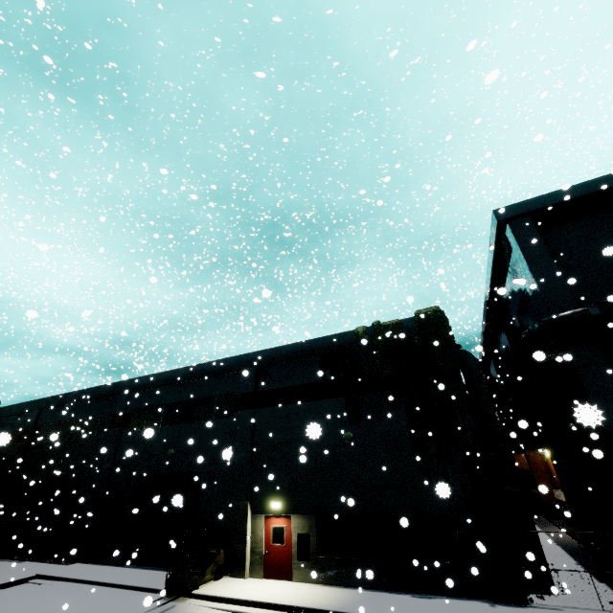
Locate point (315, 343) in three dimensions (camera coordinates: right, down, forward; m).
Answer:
(0.52, 2.10, 17.48)

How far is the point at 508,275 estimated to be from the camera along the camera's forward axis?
20.0 meters

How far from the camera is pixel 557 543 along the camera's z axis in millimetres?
18016

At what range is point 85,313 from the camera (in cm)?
815

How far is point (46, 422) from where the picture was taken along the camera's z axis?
2559 centimetres

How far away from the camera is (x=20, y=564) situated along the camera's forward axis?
18.6 meters

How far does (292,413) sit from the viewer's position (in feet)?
54.2

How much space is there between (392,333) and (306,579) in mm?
11488

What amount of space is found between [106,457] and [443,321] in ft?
75.6

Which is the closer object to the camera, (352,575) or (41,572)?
(352,575)

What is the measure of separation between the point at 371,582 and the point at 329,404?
707 centimetres

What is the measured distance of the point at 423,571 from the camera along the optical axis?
38.0 ft

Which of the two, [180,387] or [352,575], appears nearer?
[352,575]

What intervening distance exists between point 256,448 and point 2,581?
13964 millimetres

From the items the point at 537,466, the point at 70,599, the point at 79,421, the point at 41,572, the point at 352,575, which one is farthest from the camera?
the point at 537,466

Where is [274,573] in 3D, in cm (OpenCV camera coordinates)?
(-144, 1197, 1376)

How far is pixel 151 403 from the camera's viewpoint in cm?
2133

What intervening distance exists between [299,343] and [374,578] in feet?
35.6

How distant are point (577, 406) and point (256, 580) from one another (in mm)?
16732

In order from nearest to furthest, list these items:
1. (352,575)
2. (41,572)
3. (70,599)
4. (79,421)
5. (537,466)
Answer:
(352,575)
(70,599)
(41,572)
(79,421)
(537,466)

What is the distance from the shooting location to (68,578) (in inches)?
606

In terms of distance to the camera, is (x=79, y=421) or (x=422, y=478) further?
(x=79, y=421)

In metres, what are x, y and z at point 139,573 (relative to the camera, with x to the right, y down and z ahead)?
(-8.52, 13.59, 15.62)
